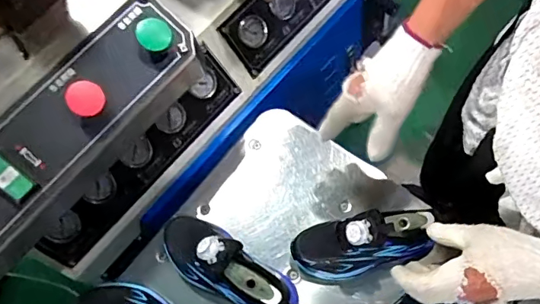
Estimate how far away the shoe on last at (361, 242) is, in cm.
63.4
